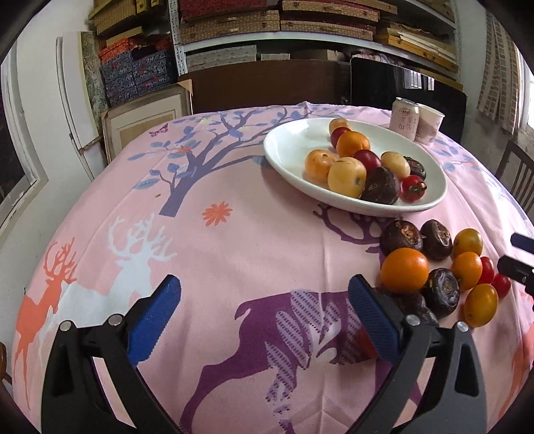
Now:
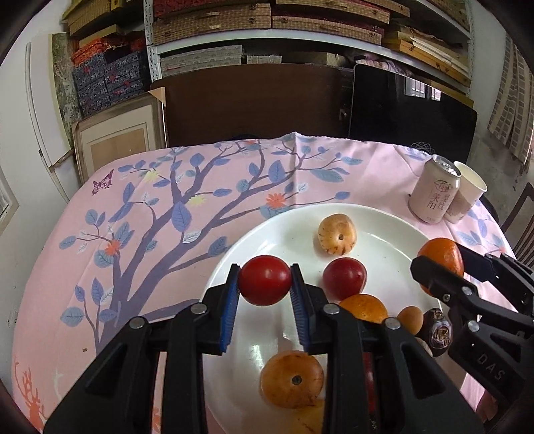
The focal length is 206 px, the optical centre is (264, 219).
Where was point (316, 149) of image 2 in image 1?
[321, 108]
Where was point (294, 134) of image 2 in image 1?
[305, 102]
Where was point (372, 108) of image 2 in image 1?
[368, 94]
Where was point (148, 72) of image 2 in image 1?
[174, 68]
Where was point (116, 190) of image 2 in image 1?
[175, 131]
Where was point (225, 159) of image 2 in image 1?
[259, 111]
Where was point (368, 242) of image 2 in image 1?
hidden
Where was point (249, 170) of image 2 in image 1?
[277, 115]
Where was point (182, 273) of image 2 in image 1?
[243, 149]
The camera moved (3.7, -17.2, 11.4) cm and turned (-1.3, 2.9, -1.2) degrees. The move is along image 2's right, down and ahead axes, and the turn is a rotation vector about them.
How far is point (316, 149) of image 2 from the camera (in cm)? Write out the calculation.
In image 1: (321, 108)
Lens distortion: too large to triangulate
Estimated depth ≈ 36.2 cm
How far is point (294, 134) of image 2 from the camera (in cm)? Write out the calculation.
In image 1: (305, 102)
Lens distortion: too large to triangulate
Estimated depth ≈ 40.5 cm
